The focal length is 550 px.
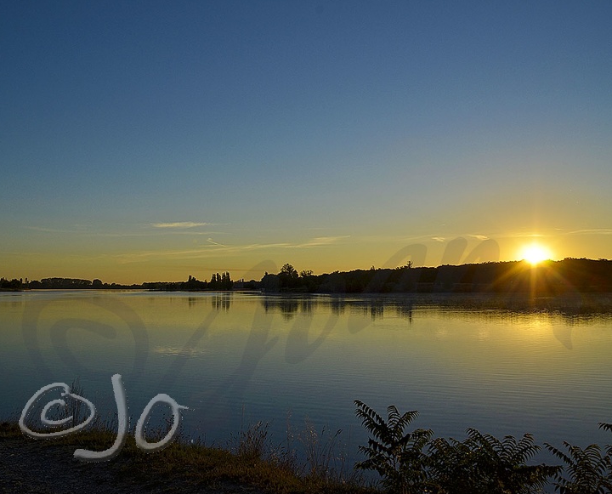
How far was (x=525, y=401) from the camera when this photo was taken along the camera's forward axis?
16808mm

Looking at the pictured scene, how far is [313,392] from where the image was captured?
1806cm

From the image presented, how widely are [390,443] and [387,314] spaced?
165ft

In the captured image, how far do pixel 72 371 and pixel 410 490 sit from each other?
17102 millimetres

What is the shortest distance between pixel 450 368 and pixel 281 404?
9.49 metres

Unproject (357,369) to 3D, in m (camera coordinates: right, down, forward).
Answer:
(2.11, 5.02, 22.66)

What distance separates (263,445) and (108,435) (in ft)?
9.71

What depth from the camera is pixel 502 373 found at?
2188 cm

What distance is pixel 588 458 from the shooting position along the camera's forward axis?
8391 millimetres

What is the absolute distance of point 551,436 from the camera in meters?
13.1

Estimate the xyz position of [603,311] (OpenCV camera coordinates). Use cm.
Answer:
(3101, 676, 5763)

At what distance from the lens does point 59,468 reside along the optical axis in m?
8.76

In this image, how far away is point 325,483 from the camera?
27.4 ft

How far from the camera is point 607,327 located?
3983cm

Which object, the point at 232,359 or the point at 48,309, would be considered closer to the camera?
the point at 232,359

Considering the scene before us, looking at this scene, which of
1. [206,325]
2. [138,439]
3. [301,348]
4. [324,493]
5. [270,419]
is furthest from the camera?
[206,325]

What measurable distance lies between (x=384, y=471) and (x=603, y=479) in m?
3.23

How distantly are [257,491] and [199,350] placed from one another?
20856 mm

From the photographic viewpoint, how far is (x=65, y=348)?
28.5 meters

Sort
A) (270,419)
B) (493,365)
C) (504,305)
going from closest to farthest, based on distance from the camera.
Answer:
(270,419) < (493,365) < (504,305)

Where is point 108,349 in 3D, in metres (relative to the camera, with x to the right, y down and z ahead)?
(-10.00, 5.22, 28.06)

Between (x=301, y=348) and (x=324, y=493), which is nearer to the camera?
(x=324, y=493)

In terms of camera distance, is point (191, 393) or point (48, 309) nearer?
point (191, 393)
